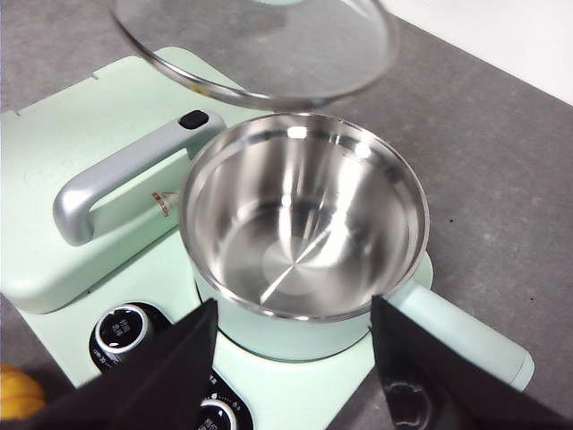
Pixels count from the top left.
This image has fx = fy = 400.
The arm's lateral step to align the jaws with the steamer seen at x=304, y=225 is 0.9 centimetres to the right.
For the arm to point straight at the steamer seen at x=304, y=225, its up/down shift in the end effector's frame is 5.5 centimetres down.
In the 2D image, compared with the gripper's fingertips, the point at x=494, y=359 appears lower.
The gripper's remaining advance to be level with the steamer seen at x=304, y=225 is 19.7 centimetres.
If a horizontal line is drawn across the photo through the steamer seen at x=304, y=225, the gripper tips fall below it.
